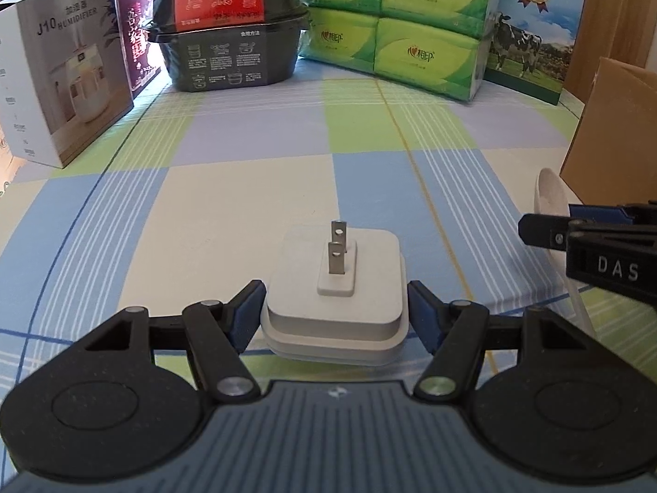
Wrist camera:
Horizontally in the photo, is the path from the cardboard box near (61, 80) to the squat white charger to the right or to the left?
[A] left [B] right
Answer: [B] right
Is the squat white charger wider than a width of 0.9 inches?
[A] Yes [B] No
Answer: [A] Yes
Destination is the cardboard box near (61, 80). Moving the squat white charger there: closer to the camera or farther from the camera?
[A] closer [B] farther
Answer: [B] farther
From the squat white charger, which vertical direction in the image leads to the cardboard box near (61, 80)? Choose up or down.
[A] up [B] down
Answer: [A] up
